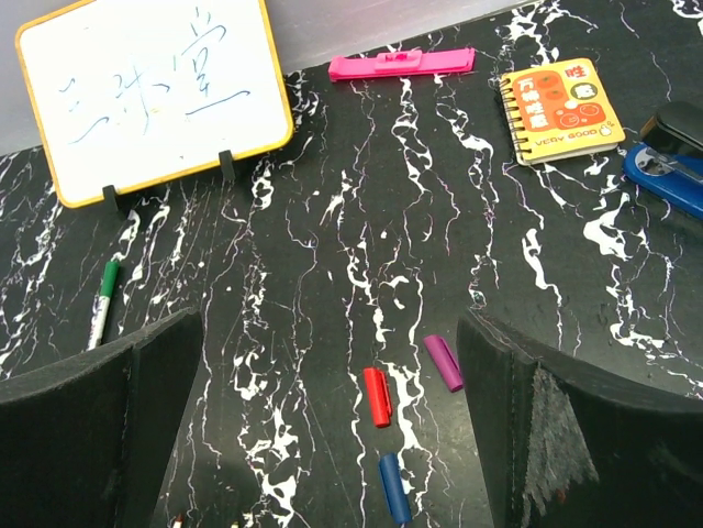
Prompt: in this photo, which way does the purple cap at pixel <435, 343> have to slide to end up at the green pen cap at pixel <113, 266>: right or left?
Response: left

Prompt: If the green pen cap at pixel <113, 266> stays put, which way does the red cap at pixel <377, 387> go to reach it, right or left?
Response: left

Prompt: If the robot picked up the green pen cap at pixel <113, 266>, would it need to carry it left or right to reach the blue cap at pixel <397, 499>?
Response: right

